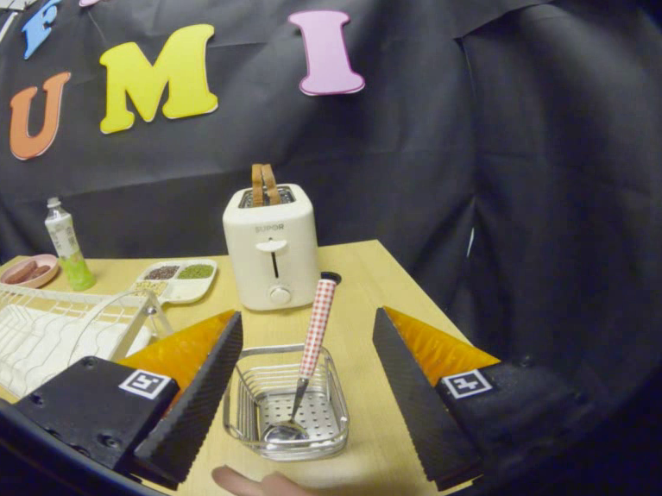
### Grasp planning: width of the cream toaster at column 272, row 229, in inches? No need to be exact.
5in

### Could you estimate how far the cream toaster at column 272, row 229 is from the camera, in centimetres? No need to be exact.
34cm

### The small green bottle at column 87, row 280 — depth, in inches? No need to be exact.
16in

